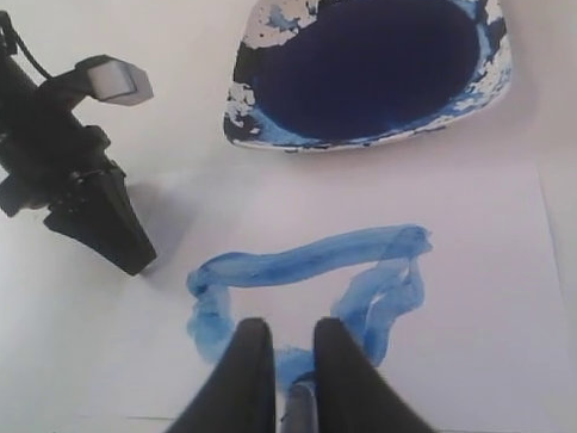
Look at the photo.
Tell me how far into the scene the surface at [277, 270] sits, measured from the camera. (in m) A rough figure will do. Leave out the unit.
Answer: 0.41
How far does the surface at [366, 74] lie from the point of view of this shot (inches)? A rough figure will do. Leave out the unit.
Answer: 20
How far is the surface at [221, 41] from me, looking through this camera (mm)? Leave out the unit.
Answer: 625
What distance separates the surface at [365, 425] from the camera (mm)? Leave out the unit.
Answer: 79
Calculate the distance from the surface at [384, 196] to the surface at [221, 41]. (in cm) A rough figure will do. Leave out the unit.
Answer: 30
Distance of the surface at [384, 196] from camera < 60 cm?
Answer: Yes
